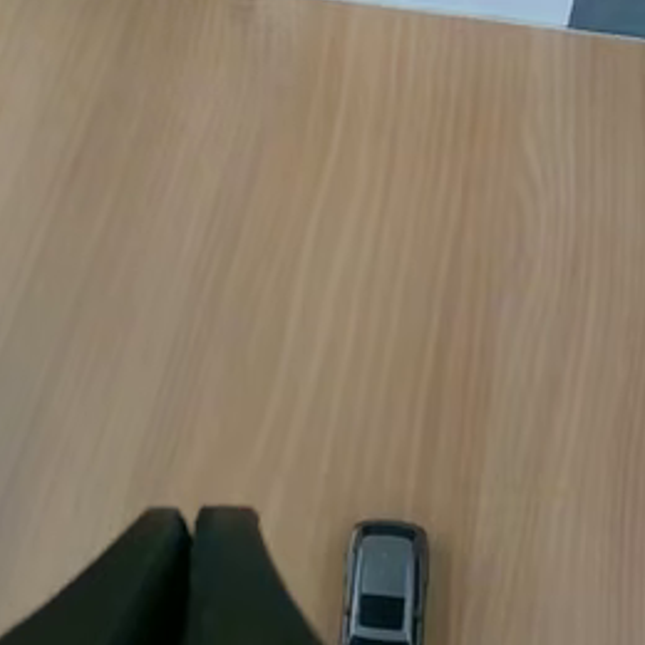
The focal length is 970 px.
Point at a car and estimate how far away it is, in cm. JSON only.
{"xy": [388, 551], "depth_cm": 30.5}
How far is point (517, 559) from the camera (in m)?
0.321
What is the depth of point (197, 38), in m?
0.430
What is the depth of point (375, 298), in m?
0.367
